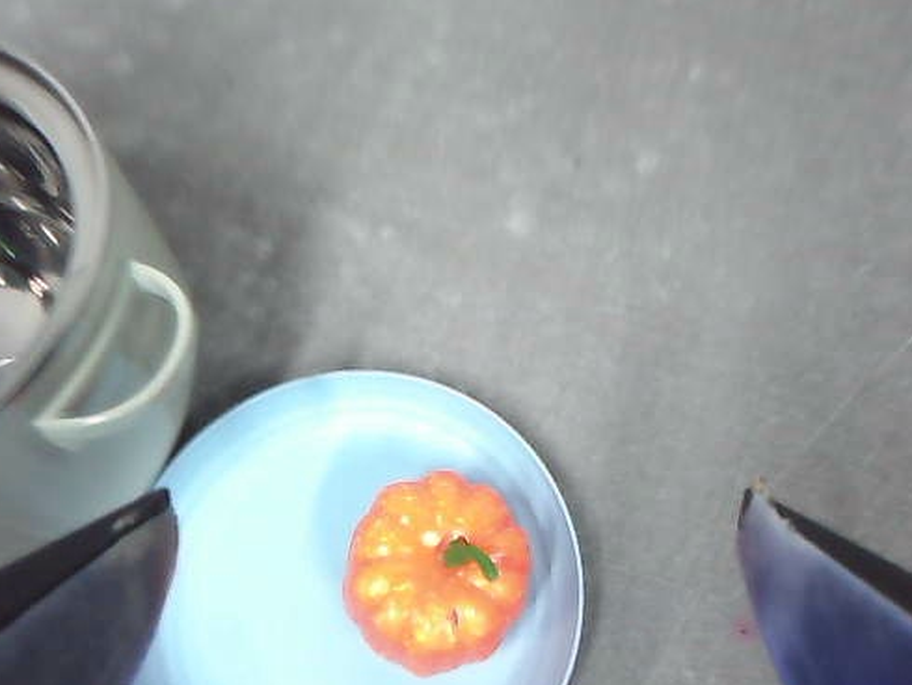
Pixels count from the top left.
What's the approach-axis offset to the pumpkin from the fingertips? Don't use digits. Sixteen centimetres
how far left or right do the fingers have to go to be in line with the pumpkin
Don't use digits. One centimetre left
